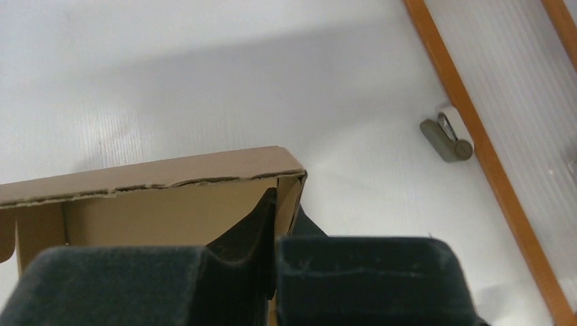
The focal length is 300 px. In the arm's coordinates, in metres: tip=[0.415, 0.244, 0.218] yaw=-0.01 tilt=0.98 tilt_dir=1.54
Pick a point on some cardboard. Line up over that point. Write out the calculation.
Cardboard: pixel (169, 202)
Spot straight below the gripper: (285, 195)
Offset right in the picture ≈ -0.132 m
Offset up in the picture ≈ -0.008 m
Picture right, in the arm's axes = (cos(yaw), sin(yaw)) = (cos(-0.01), sin(-0.01)) = (1.000, -0.010)
Picture up, in the arm's axes = (-sin(yaw), cos(yaw)) = (0.010, 1.000)
Move = offset right × picture right + offset up × picture up = -0.132 × (1.000, -0.010) + (-0.008) × (0.010, 1.000) = (-0.132, -0.007) m
New position = tip + move = (0.415, 0.244) + (-0.132, -0.007) = (0.283, 0.237) m
Distance to move = √((-0.132)² + (-0.007)²) = 0.132 m
Already lined up (within 0.02 m)? 0.132 ≥ 0.02, so no
